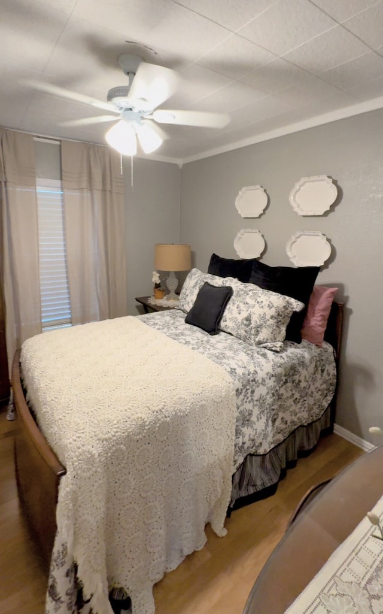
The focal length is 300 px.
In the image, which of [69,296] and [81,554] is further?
[69,296]

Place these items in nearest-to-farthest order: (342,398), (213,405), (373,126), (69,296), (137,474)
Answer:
(137,474), (213,405), (373,126), (342,398), (69,296)

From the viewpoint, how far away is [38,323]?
304 centimetres

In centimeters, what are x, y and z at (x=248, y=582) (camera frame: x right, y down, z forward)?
(27, 129, 143)

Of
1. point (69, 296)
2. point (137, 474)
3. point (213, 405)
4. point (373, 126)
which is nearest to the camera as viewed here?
point (137, 474)

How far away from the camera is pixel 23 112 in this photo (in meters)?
2.33

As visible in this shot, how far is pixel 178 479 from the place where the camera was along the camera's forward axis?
4.55 ft

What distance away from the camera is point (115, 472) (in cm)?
115

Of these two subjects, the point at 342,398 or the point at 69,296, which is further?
the point at 69,296

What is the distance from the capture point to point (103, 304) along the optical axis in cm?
341

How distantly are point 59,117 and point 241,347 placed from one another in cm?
227

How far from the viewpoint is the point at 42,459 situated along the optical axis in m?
1.15

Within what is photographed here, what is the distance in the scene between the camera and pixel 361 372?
89.5 inches

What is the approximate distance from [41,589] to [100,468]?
0.84 metres

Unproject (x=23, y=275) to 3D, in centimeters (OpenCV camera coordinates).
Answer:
(-161, -30, 290)

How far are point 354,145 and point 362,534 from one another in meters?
2.28

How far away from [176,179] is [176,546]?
3.68 metres

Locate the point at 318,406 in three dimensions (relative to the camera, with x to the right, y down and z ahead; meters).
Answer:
(0.92, 0.72, 2.20)

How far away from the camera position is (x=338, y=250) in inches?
90.7

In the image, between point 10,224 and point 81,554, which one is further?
point 10,224

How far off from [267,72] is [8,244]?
8.23 feet

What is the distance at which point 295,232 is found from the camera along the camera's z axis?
2.58 m

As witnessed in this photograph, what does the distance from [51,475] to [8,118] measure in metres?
2.73
